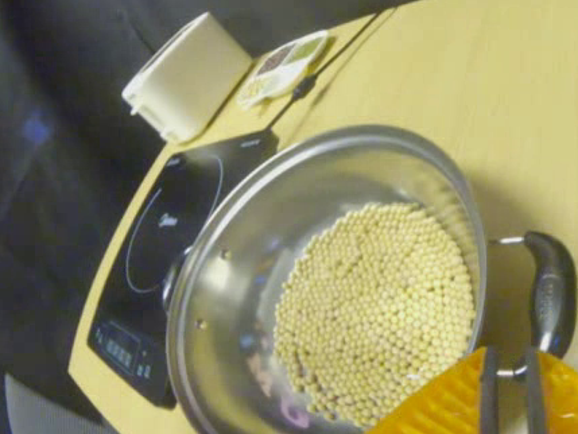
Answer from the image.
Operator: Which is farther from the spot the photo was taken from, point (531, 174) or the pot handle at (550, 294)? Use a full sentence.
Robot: For point (531, 174) versus the pot handle at (550, 294), the deeper object is point (531, 174).
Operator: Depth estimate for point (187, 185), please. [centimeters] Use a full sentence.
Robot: In this image, the depth of point (187, 185) is roughly 54.8 cm.
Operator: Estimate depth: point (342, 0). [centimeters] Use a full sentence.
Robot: Seen from the camera, point (342, 0) lies at a depth of 66.0 cm.
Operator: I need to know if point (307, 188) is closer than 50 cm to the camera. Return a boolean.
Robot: True
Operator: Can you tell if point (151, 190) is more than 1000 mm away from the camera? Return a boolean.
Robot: False
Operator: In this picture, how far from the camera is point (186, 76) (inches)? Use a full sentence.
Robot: In this image, the depth of point (186, 76) is roughly 29.3 in.
